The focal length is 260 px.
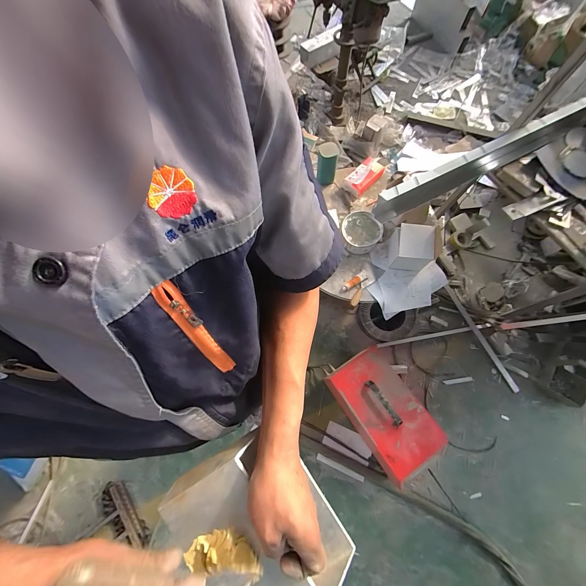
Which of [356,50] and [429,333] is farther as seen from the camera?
[356,50]

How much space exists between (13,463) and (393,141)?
8.725 feet

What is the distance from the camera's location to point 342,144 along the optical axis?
5.644ft

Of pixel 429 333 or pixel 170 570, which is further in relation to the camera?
pixel 429 333

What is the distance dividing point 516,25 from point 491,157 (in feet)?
5.387

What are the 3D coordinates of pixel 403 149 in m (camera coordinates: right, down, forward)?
(0.743, -0.961, 1.733)

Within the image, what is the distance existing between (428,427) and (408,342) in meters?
0.499

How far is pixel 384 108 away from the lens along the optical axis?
177.9 centimetres

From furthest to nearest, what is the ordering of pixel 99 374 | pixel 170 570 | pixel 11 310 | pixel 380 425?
1. pixel 380 425
2. pixel 170 570
3. pixel 99 374
4. pixel 11 310

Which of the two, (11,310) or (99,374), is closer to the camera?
(11,310)

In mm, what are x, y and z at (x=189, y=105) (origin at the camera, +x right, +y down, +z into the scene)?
(-57, -102, 140)

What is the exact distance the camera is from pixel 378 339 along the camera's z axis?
132.4cm

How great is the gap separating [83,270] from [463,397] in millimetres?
1593

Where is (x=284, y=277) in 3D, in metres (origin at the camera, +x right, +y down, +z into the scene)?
(-0.009, -0.018, 0.289)

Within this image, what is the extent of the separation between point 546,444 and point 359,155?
72.24 inches

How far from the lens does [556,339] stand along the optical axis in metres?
1.278

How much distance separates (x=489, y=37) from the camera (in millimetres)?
1792

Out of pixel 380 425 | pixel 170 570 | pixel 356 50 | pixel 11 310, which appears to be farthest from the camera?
pixel 356 50

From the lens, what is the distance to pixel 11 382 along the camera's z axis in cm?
14.9

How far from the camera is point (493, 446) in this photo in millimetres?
1193

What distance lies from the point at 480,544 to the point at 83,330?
164.0 centimetres

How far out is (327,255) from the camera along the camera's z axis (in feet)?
0.947

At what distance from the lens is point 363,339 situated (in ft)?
4.602
